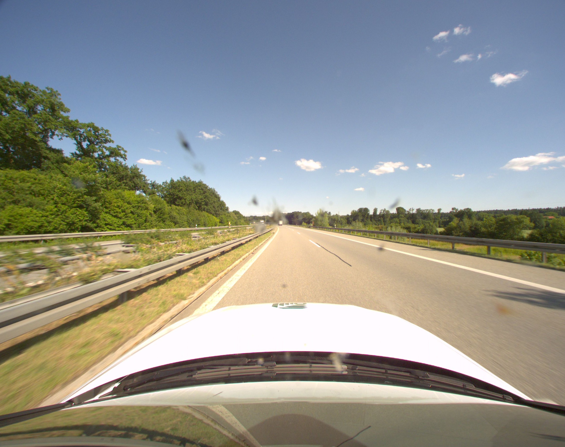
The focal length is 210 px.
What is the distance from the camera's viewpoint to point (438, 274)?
603 cm

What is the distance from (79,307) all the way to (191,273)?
320 centimetres

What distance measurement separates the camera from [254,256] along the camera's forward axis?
10.2 metres

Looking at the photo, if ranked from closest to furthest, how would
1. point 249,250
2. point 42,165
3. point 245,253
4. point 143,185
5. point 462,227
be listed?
point 245,253, point 249,250, point 42,165, point 143,185, point 462,227

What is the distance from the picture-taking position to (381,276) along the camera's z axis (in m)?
5.91

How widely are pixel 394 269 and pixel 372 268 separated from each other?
0.65 meters

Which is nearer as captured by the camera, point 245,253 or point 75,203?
point 245,253

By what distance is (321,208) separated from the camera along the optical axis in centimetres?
6985

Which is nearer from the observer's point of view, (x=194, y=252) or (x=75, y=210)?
(x=194, y=252)

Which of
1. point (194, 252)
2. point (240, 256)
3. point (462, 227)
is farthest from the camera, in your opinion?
point (462, 227)

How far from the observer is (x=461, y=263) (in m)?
7.52

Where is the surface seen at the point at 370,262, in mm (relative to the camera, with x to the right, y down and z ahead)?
(3174, 1504, 8009)

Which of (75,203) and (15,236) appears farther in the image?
(75,203)

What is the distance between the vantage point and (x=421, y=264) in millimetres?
7470

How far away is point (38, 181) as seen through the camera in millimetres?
16515

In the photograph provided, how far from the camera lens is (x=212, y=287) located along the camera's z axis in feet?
16.8

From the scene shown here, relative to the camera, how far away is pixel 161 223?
104 ft

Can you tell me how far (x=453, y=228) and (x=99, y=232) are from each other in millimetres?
94872

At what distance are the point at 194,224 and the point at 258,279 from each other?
128 ft

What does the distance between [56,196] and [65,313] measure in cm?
2176

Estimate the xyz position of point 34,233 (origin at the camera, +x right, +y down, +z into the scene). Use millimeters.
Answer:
(-18457, 807, 15490)

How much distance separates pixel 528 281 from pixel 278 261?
7.11 metres

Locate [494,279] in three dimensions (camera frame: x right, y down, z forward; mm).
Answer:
(5320, 1430, 5406)
